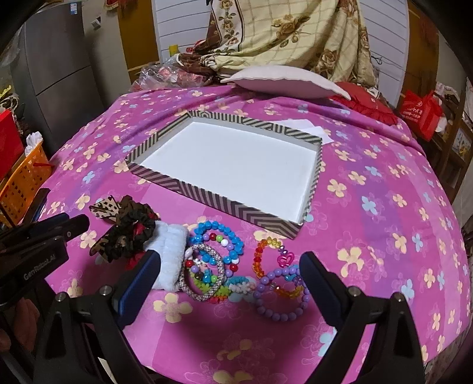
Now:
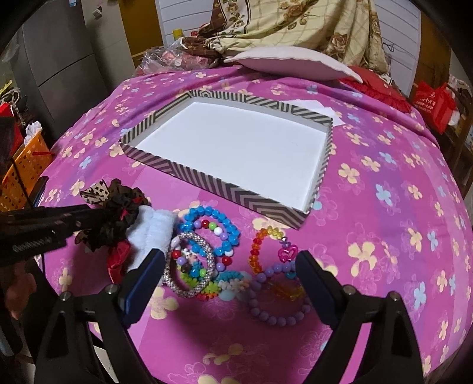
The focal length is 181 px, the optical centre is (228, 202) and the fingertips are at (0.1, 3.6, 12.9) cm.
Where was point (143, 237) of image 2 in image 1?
[160, 249]
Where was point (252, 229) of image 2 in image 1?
[254, 240]
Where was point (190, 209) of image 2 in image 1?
[198, 223]
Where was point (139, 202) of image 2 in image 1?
[153, 217]
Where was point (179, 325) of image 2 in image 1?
[193, 326]
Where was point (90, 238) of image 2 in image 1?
[106, 250]
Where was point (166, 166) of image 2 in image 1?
[174, 185]
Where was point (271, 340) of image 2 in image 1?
[275, 334]
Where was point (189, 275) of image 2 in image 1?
[201, 281]
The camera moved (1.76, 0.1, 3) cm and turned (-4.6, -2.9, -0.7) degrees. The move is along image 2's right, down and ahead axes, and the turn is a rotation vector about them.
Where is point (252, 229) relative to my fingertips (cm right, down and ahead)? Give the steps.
In image 1: (254, 240)
Lens distortion: small
Corrected for the turn = (254, 240) rotated by (4.6, 2.9, 0.7) degrees = (263, 226)
Shift in x = 263 - 252 = 11 px
Pixels from centre = 263 - 228 = 35 px
Depth = (focal length · move right - pixels from centre · move ahead) / shift = (181 · 1.76 - 35 · 3) / 11 = (318.56 - 105) / 11 = 213.56 / 11 = 19.4 cm
Right of the camera = (x - centre x) · depth / focal length = (252 - 228) · 19.4 / 181 = 2.6 cm
Down from the camera = (y - centre y) · depth / focal length = (229 - 202) · 19.4 / 181 = 2.9 cm
From the fingertips = (right, down, depth) - fingertips = (2.6, 2.9, 19.4) - (0.1, 3.6, 12.9) = (2.5, -0.7, 6.5) cm
Is that point where the fingertips would close? no
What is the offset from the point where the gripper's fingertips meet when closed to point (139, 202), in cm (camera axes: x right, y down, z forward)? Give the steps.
In image 1: (153, 217)
Lens distortion: too large to triangulate
Depth ≈ 20.6 cm
Right of the camera ≈ -11.0 cm
Down from the camera ≈ 0.0 cm
From the fingertips = (right, down, depth) - fingertips = (-11.0, 0.0, 20.6) - (0.1, 3.6, 12.9) = (-11.1, -3.6, 7.7) cm
Is that point where the fingertips would close? no
